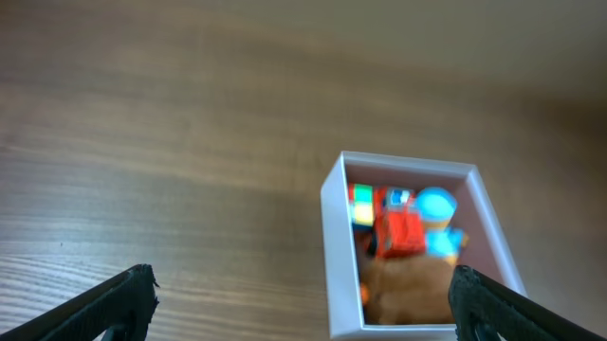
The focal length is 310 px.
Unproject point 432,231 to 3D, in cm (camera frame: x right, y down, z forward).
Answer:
(16.5, 7.7, 39.3)

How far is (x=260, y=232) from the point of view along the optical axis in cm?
39.0

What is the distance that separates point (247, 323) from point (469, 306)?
0.981 feet

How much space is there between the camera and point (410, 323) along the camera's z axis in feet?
1.053

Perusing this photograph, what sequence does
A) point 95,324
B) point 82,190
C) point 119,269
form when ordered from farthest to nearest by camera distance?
point 82,190 > point 119,269 > point 95,324

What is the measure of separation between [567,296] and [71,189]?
2.253 feet

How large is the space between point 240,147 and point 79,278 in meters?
0.244

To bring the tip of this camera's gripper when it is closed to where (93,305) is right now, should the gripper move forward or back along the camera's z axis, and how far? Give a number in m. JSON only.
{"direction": "back", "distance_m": 0.027}

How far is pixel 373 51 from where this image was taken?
0.658m

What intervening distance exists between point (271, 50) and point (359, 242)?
1.285 ft

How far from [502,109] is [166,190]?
675 mm

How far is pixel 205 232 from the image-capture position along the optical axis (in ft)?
1.226

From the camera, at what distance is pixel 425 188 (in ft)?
1.430

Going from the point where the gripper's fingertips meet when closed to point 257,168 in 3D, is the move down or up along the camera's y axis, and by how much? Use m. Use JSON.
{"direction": "up", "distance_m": 0.038}

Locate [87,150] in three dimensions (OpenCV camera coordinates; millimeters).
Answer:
(-280, -27, 395)

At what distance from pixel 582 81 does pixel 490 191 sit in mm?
474

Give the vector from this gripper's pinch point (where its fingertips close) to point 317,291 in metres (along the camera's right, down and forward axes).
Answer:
(0.016, 0.110, 0.272)

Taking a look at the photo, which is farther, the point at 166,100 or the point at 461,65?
the point at 461,65

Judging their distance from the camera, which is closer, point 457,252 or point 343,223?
point 343,223

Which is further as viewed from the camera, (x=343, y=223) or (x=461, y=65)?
(x=461, y=65)

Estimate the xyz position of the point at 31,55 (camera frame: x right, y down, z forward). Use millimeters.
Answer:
(-405, -172, 453)

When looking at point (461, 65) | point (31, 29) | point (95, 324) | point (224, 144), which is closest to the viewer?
point (95, 324)

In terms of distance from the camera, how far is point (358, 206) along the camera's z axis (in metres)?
0.381

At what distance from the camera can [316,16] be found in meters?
0.614

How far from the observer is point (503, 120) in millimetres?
636

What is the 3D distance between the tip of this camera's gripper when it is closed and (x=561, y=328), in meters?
0.062

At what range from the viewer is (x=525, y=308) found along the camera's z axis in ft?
0.215
